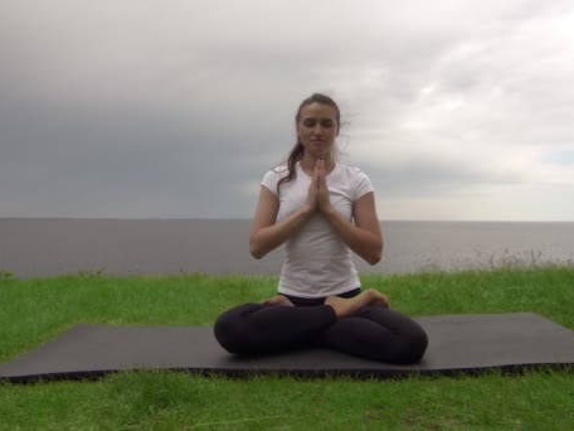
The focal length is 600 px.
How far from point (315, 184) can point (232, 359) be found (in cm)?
112

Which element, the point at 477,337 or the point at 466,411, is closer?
the point at 466,411

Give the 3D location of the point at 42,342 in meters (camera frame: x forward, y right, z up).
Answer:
(4.46, -1.79, -0.93)

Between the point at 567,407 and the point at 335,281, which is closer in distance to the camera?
the point at 567,407

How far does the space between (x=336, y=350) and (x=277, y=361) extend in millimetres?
376

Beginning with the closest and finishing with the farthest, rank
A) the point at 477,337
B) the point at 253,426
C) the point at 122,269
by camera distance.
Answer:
the point at 253,426, the point at 477,337, the point at 122,269

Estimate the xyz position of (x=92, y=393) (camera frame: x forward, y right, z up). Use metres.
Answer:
(2.93, -0.94, -0.86)

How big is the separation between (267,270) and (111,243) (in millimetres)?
45144

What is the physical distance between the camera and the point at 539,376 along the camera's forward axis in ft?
10.1

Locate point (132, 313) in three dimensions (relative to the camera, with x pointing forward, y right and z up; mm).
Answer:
(5416, -1379, -875)

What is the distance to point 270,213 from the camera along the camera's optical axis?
145 inches

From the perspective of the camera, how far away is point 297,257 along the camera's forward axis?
3617 mm

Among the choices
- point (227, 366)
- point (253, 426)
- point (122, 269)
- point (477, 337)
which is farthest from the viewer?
point (122, 269)

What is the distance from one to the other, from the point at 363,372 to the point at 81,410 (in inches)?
56.1

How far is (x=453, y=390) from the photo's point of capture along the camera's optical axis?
9.56 feet

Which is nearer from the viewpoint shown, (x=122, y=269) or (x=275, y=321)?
(x=275, y=321)

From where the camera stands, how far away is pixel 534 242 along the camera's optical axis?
66.6 meters

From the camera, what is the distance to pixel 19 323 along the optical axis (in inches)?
193

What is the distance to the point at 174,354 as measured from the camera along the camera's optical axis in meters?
3.67

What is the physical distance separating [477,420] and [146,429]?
4.55 ft

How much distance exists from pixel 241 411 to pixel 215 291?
147 inches

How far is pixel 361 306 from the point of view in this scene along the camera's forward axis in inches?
143

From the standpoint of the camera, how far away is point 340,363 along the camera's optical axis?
10.9ft
